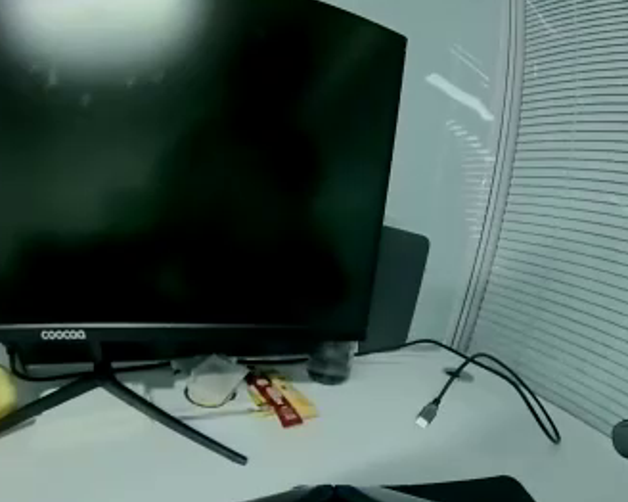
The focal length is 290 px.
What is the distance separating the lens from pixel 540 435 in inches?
11.66

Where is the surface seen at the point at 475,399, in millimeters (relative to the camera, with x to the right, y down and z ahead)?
(276, 236, 395)

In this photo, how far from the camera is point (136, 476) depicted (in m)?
0.177

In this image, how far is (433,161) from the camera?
23.65 inches

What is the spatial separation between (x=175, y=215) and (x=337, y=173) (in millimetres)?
154

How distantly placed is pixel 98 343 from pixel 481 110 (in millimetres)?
856

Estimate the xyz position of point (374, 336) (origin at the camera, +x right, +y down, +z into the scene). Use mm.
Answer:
(115, 158, 521)

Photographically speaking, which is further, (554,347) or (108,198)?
(554,347)

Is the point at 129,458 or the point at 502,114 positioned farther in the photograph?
the point at 502,114

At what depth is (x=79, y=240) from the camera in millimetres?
217

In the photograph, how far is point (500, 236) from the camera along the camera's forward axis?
2.191ft

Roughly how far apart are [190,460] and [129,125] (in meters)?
0.298

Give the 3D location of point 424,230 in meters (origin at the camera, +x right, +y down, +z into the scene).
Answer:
(0.234, -0.051, 0.611)

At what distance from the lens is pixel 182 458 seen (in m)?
0.208

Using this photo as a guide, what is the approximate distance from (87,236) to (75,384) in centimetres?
18.5

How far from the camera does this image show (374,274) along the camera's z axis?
31.8cm

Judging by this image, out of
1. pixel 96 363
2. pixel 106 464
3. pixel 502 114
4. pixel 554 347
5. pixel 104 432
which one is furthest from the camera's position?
pixel 502 114

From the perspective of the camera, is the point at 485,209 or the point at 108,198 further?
the point at 485,209

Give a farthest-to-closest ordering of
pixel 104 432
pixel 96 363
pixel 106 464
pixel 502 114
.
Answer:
1. pixel 502 114
2. pixel 96 363
3. pixel 104 432
4. pixel 106 464

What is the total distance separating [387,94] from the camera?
0.307m

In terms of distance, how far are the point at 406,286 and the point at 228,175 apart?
0.396m

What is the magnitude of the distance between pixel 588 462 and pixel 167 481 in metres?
0.544

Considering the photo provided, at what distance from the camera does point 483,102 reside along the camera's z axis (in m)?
0.643
